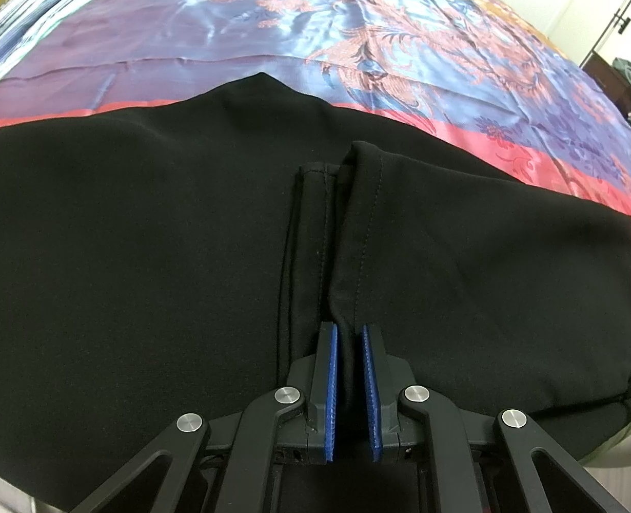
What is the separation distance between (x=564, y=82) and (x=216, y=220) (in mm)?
709

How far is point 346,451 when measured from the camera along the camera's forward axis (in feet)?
0.32

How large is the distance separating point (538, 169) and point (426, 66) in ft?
0.52

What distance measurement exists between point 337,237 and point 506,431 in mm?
97

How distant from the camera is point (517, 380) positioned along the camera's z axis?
115mm

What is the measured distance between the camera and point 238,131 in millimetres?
160

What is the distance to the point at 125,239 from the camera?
0.12 m

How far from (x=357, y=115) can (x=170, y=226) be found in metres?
0.12

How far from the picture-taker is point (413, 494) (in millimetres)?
90

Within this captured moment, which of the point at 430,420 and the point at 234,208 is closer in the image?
the point at 430,420

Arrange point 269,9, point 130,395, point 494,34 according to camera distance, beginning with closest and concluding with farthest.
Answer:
point 130,395 < point 269,9 < point 494,34

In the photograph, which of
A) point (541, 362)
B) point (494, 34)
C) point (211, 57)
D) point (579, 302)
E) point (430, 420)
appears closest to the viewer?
point (430, 420)

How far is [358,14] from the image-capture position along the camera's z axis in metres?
0.33

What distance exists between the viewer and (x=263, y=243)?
133 mm

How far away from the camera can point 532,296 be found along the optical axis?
0.464 feet

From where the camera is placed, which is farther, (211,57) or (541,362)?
(211,57)

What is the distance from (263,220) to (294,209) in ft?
0.05

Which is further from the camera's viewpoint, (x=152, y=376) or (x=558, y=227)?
(x=558, y=227)

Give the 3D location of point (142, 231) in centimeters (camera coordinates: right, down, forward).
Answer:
(-7.4, -1.0, 12.1)

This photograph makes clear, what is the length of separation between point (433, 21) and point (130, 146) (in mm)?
490

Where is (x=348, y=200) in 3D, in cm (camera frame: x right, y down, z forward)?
(1.4, -2.5, 13.7)

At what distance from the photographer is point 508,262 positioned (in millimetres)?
145

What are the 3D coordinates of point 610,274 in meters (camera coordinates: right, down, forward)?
(0.215, 0.014, 0.157)
